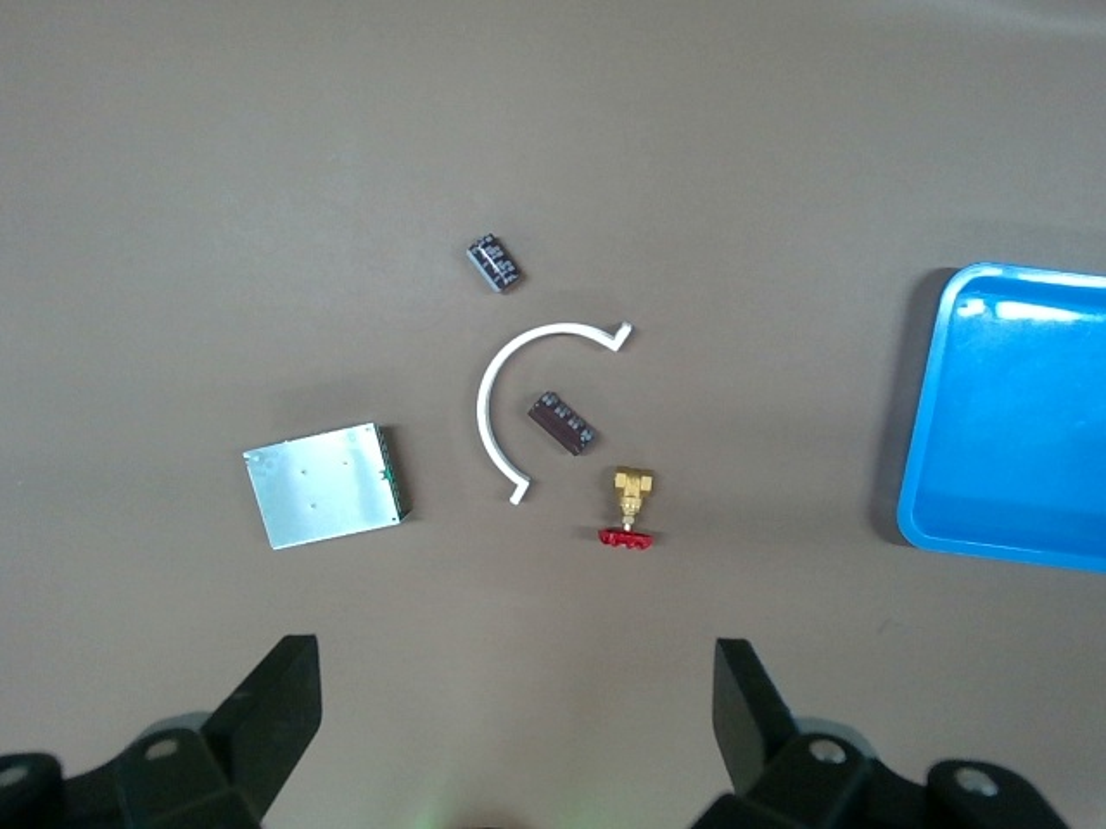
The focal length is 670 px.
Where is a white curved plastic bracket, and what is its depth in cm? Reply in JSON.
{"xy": [612, 341], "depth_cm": 60.9}
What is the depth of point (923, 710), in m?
0.674
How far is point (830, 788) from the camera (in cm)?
9.5
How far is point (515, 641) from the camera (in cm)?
68.0
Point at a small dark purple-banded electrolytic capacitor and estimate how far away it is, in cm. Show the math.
Position in the image: (550, 413)
Endpoints: (538, 401), (587, 445)
Span in pixels = √((587 - 538)² + (445 - 401)²) = 66 px
True span ≈ 6.1 cm
Depth = focal length · true span / span in pixels = 670 · 6.1 / 66 = 61.9 cm
